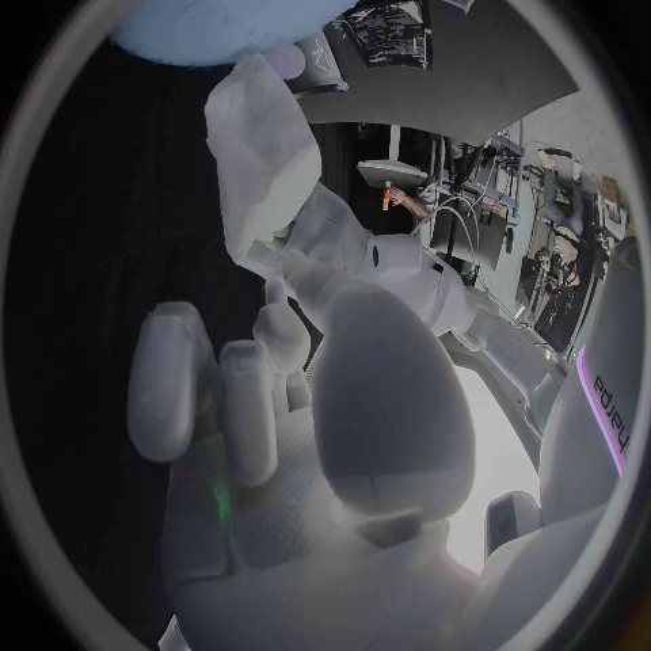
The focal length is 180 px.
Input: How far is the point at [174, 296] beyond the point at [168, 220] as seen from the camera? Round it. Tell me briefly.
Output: Just about 9 cm.
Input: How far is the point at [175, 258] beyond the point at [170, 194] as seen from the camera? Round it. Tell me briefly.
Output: Just about 9 cm.
